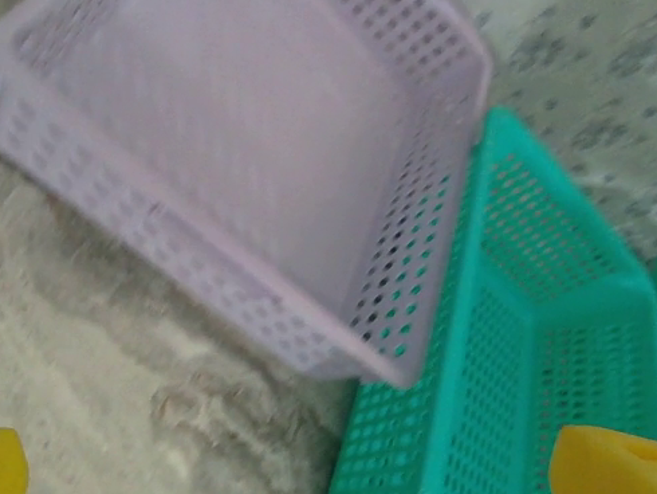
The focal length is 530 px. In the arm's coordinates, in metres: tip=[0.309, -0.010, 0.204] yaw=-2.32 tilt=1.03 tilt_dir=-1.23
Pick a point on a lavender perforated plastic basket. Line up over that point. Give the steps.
Lavender perforated plastic basket: at (259, 104)
Going straight down, the gripper lands at: (25, 474)
Error right in the image ≈ 0.109 m
Error up in the image ≈ 0.251 m
Image right, in the arm's axes = (cos(yaw), sin(yaw)) = (cos(-2.32), sin(-2.32)) = (-0.681, -0.732)
Image up, in the arm's axes = (-sin(yaw), cos(yaw)) = (0.732, -0.681)
Move = error right × image right + error up × image up = 0.109 × (-0.681, -0.732) + 0.251 × (0.732, -0.681) = (0.110, -0.251) m
Goal = tip + move = (0.309, -0.010) + (0.110, -0.251) = (0.419, -0.261) m
Distance to move = √(0.110² + (-0.251)²) = 0.274 m
Lined up before moving (within 0.02 m)? 0.274 ≥ 0.02, so no
